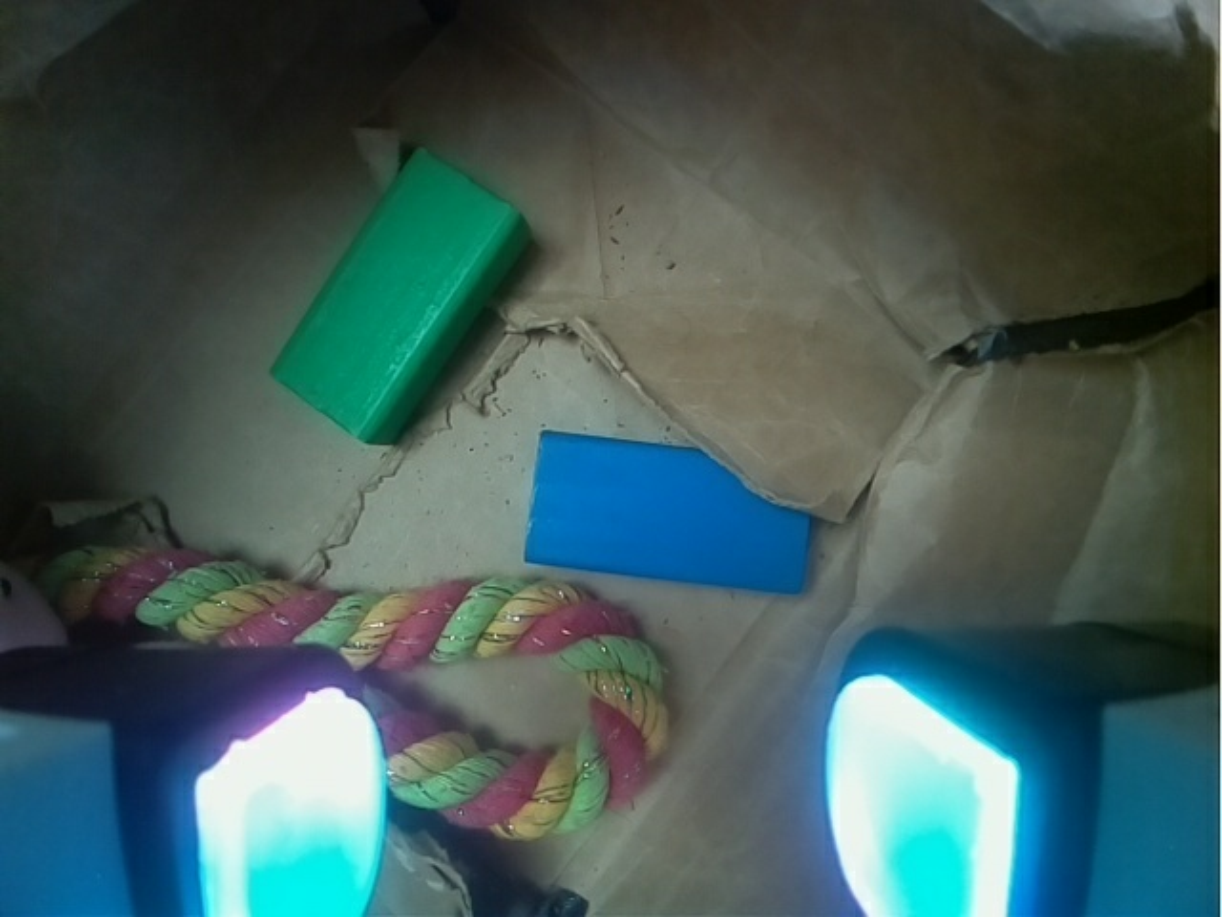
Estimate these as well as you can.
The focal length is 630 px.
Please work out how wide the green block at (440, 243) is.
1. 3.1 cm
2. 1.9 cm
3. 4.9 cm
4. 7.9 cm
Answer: 1. 3.1 cm
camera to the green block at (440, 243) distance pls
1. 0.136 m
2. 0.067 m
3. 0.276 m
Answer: 1. 0.136 m
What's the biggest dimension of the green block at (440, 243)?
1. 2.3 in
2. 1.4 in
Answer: 1. 2.3 in
